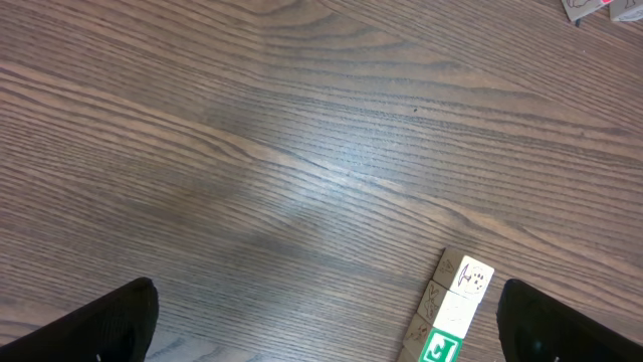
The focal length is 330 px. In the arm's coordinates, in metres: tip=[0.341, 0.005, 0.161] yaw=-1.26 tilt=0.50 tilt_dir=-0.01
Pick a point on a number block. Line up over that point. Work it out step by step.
Number block: pixel (463, 275)
Spot straight below the gripper: (285, 227)
Error right in the image: about 0.137 m
Error up in the image: about -0.035 m
Image right, in the arm's axes = (cos(yaw), sin(yaw)) = (cos(-1.26), sin(-1.26)) = (0.306, -0.952)
Image up, in the arm's axes = (-sin(yaw), cos(yaw)) = (0.952, 0.306)
Move = error right * image right + error up * image up = 0.137 * (0.306, -0.952) + (-0.035) * (0.952, 0.306) = (0.009, -0.141) m
New position = tip + move = (0.341, 0.005) + (0.009, -0.141) = (0.350, -0.136) m
Distance to move = sqrt(0.009^2 + (-0.141)^2) = 0.141 m
Already lined up (within 0.02 m)? 0.141 >= 0.02, so no
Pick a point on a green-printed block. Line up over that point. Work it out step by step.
Green-printed block: pixel (443, 345)
Spot straight below the gripper: (285, 227)
Error right in the image: about 0.121 m
Error up in the image: about -0.089 m
Image right, in the arm's axes = (cos(yaw), sin(yaw)) = (cos(-1.26), sin(-1.26)) = (0.306, -0.952)
Image up, in the arm's axes = (-sin(yaw), cos(yaw)) = (0.952, 0.306)
Move = error right * image right + error up * image up = 0.121 * (0.306, -0.952) + (-0.089) * (0.952, 0.306) = (-0.048, -0.142) m
New position = tip + move = (0.341, 0.005) + (-0.048, -0.142) = (0.293, -0.137) m
Distance to move = sqrt((-0.048)^2 + (-0.142)^2) = 0.150 m
Already lined up (within 0.02 m)? 0.150 >= 0.02, so no
